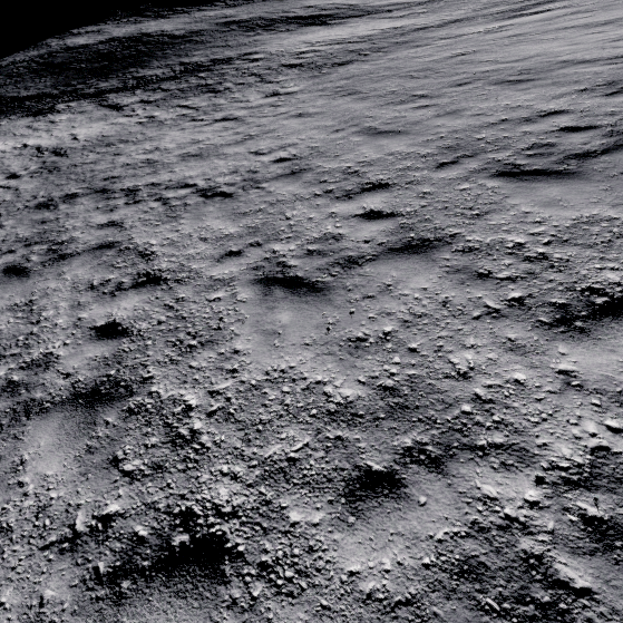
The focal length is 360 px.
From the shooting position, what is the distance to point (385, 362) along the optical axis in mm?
3319

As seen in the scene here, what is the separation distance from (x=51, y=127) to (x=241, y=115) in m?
12.6

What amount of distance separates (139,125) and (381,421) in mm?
18428

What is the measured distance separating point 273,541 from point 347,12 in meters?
44.9

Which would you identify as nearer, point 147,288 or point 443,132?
point 147,288

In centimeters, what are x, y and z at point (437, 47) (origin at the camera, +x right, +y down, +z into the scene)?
(560, -1169, 1621)

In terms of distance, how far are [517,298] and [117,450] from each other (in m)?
4.10

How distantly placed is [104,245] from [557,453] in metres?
7.65

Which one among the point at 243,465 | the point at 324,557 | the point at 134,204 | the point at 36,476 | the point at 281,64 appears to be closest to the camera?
the point at 324,557

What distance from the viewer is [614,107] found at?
21.9ft

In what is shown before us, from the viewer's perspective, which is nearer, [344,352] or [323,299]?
[344,352]

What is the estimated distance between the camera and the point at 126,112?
19367 millimetres

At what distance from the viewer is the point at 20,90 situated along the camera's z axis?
28457 mm

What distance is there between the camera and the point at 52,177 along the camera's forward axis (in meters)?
12.6

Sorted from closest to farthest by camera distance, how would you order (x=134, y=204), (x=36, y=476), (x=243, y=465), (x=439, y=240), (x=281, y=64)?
(x=243, y=465) → (x=36, y=476) → (x=439, y=240) → (x=134, y=204) → (x=281, y=64)

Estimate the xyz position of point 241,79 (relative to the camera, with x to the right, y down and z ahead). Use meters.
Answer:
(-3.77, -12.44, 19.68)

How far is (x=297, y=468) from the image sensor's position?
2720mm

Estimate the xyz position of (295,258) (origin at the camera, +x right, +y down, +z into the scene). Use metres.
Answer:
(-0.22, -0.75, 5.10)

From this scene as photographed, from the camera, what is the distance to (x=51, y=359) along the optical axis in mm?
4525

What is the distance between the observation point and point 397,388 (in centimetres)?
308

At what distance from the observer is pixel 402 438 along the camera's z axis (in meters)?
2.72

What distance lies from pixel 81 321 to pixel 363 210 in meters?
4.50
